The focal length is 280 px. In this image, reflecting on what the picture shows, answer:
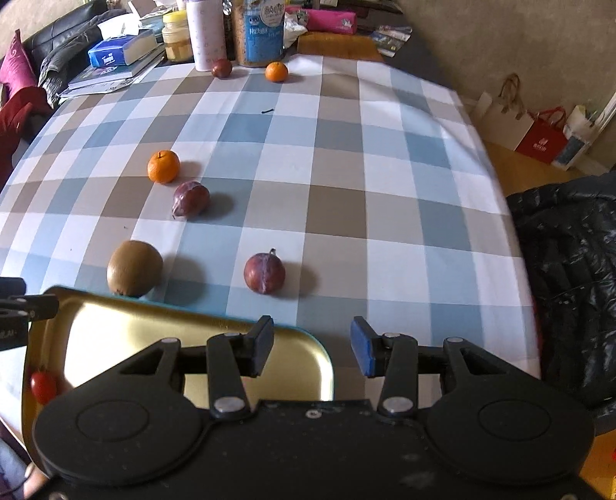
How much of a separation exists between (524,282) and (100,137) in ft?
2.13

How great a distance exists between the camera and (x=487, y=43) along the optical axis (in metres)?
1.09

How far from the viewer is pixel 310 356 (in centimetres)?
23.1

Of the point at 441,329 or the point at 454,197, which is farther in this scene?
the point at 454,197

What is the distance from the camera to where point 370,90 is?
41.3 centimetres

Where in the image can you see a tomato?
[42, 385]

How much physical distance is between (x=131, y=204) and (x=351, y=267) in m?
0.26

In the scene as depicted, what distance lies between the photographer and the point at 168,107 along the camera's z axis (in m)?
0.38

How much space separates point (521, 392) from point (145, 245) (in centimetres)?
27.3

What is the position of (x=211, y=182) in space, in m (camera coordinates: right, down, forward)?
(-0.119, -0.081, 0.310)

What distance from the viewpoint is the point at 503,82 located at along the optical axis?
1287 mm

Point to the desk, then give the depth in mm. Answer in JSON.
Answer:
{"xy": [346, 162], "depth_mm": 339}

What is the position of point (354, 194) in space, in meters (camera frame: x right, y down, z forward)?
(0.044, -0.065, 0.317)

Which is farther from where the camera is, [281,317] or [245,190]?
[245,190]

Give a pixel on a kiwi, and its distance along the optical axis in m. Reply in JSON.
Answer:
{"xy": [133, 268], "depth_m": 0.209}

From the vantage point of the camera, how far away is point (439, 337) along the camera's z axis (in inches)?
9.81

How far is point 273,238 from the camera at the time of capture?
0.28 metres

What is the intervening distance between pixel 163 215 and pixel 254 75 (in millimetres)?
309

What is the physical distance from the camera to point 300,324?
24.6 cm

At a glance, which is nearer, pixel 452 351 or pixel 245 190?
pixel 452 351
